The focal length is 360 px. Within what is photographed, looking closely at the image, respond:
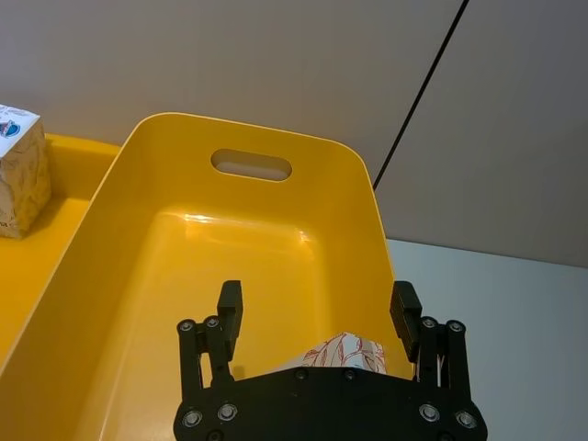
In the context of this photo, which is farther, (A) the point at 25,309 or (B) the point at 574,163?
(B) the point at 574,163

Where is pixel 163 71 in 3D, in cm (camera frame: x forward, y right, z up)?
(29.5, -10.8, 12.3)

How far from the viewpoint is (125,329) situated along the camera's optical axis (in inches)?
11.58

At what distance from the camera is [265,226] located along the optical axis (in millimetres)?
404

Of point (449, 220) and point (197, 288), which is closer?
point (197, 288)

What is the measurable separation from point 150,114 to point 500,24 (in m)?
0.294

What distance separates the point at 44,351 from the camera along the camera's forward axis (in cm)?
18.8

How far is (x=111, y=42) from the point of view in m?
0.279

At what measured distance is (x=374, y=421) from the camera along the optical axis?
106 millimetres

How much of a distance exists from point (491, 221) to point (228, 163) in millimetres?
306

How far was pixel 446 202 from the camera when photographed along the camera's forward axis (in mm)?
398

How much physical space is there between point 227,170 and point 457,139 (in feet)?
0.739

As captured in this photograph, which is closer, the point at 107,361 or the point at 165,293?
the point at 107,361

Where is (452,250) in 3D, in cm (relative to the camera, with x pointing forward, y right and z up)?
(44.7, 19.4, -3.7)

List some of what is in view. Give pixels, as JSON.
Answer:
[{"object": "reddish-printed carton", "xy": [344, 353]}]

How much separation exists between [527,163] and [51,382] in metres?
0.427

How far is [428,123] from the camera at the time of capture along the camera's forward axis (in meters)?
0.329

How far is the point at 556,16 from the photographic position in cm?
26.5
